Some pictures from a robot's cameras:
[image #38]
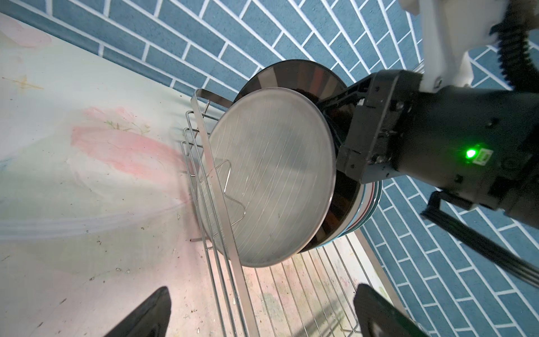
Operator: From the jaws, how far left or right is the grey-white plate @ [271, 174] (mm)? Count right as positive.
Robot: 14
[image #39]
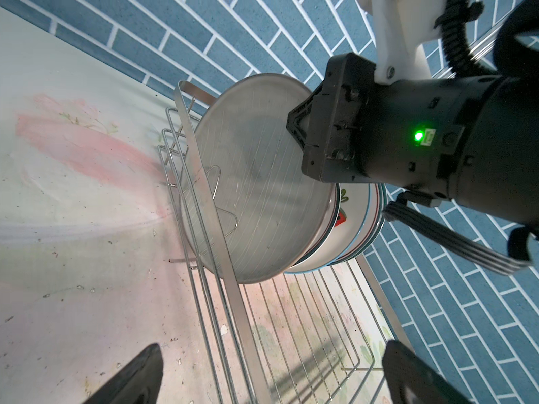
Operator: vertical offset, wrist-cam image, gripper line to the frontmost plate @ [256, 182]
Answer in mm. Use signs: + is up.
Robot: 12
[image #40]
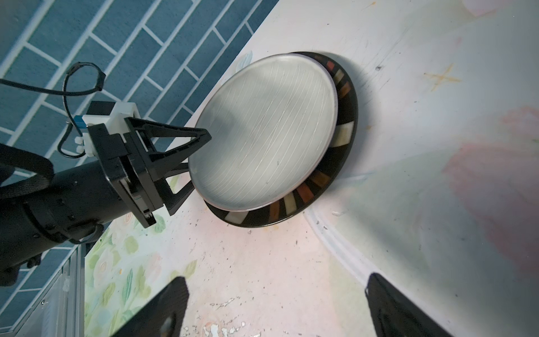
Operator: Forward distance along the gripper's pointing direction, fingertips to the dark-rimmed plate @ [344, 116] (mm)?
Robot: 135
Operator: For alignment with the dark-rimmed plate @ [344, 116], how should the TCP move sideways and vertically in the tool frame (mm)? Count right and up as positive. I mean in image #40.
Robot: 74, 51
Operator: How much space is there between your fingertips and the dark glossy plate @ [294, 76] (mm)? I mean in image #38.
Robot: 208
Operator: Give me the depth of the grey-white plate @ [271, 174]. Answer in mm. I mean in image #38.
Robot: 233
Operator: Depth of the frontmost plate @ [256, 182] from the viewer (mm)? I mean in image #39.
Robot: 246
